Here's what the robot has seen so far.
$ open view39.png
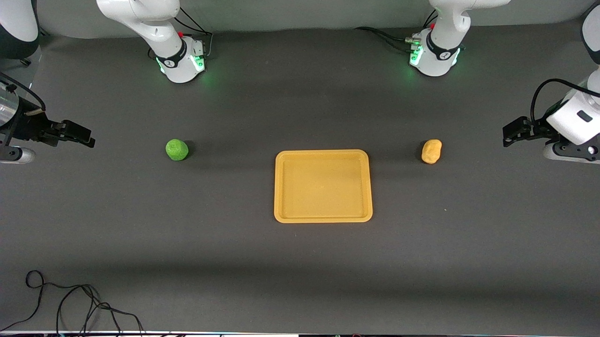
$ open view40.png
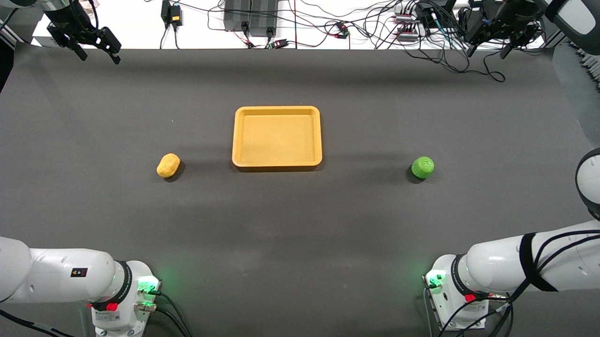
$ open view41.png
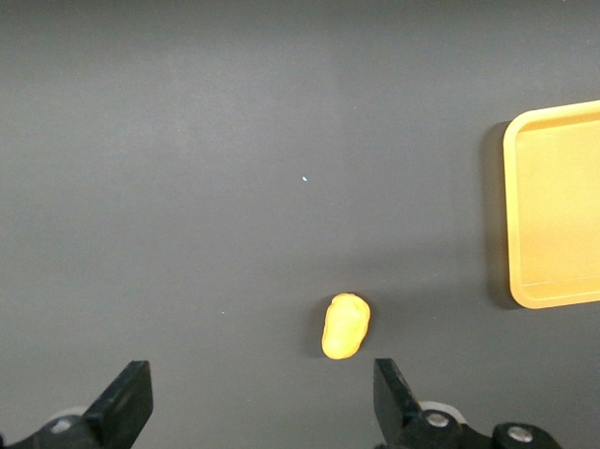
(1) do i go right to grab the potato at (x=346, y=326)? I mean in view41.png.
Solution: yes
